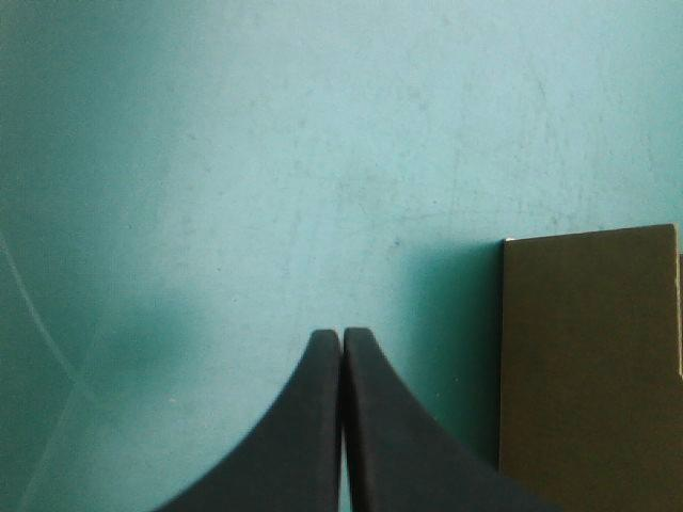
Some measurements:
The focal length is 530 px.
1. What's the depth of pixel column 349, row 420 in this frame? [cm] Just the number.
9.6
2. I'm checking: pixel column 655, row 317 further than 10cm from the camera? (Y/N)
Y
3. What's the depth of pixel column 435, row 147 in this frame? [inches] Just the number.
11.7
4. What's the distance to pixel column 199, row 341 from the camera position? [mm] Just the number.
233
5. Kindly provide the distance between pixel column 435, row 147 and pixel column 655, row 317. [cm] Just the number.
13.6
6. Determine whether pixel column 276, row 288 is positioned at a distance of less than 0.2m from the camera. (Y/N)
N
